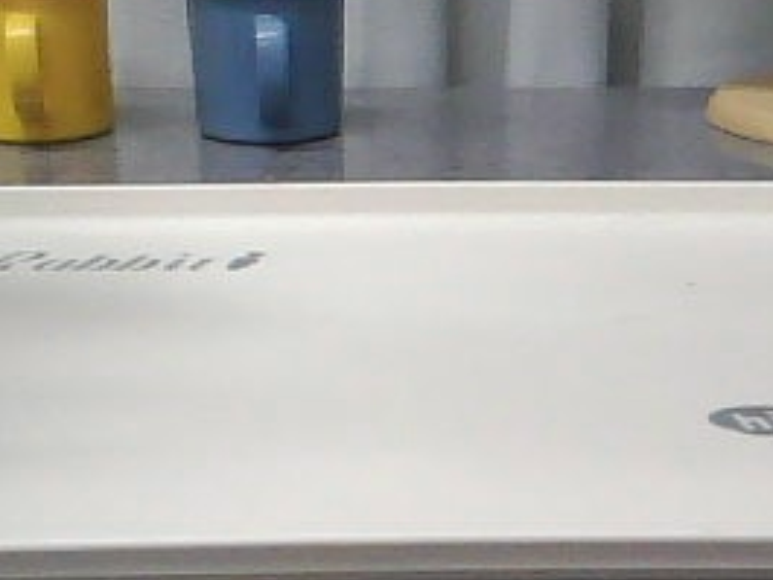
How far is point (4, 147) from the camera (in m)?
0.632
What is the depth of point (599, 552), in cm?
26.0
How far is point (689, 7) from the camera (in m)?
0.766
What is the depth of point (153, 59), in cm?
76.5
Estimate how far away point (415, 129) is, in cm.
78.2
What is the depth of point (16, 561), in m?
0.259
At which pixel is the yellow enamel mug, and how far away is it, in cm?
(30, 45), 60.0 cm
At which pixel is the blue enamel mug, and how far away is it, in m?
(263, 42), 0.604 m
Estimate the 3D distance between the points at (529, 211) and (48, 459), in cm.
25.5
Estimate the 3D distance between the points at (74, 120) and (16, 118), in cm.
2.5
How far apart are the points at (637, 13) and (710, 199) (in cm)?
35.4
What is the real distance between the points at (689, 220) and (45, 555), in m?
0.307
